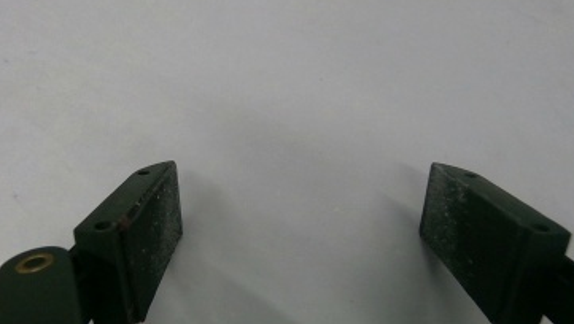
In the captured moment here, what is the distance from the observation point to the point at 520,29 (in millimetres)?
152

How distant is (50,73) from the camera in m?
0.127

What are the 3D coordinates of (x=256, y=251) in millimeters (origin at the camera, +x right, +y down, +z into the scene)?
(-9, 26, 100)

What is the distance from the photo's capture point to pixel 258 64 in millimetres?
135

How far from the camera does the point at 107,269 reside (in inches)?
2.31

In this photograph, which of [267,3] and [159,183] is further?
[267,3]

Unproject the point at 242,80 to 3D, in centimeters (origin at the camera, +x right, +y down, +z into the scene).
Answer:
(-1.7, -3.1, 13.0)

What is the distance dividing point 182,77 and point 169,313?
0.083m

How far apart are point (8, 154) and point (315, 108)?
105 millimetres

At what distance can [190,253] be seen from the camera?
98 mm

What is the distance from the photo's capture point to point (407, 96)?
131 mm

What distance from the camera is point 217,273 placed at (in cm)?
9.6

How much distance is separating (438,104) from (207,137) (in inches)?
3.33

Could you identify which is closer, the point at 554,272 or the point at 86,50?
the point at 554,272

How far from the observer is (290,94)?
12.8cm

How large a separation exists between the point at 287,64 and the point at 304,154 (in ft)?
0.134

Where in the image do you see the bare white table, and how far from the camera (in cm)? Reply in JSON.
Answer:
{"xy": [271, 70], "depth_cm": 13.3}

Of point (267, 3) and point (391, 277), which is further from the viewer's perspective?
point (267, 3)
